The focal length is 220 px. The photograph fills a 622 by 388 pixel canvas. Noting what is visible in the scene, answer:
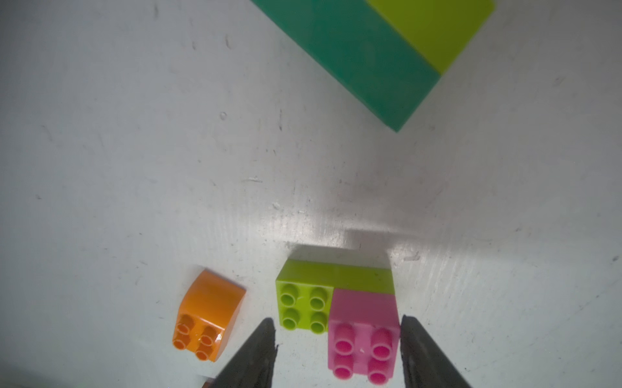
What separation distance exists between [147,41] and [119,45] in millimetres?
15

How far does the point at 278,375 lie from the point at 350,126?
0.600 feet

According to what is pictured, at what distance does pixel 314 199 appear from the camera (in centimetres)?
11.4

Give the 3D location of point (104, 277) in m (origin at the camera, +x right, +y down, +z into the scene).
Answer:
(-0.157, 0.051, 0.155)

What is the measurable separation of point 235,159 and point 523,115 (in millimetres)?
129

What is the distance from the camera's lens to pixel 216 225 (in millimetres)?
128

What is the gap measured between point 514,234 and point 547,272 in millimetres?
29

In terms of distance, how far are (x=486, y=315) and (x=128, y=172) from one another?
0.217 meters

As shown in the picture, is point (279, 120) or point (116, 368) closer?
point (279, 120)

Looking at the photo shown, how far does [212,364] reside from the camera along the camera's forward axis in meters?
0.178

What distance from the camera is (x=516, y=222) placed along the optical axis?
0.342 feet

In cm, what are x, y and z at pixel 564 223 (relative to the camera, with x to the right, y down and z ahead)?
(11.2, 0.9, 10.1)

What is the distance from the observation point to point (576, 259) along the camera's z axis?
4.19 inches

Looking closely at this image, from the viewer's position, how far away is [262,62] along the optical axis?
0.307 ft

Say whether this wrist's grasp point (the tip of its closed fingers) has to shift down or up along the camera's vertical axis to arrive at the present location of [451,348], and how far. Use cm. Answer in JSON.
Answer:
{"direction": "down", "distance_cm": 3.6}

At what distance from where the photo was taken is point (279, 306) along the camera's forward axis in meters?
0.120

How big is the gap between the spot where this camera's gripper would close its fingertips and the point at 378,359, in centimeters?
2.5

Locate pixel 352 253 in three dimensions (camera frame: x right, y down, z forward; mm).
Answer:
(16, 27, 123)

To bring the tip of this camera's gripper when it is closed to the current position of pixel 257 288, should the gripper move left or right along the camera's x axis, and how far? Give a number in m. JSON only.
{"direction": "left", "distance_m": 0.049}

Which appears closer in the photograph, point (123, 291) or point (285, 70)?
point (285, 70)

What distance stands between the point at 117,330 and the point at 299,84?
0.229m

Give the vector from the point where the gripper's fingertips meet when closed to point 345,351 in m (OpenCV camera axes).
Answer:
(0.005, 0.011, 0.003)

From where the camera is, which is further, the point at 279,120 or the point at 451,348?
the point at 451,348

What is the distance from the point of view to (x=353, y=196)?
0.363ft

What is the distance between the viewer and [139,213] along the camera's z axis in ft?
0.429

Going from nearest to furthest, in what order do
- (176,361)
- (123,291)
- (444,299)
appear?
(444,299) → (123,291) → (176,361)

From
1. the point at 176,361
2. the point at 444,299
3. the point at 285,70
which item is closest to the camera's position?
the point at 285,70
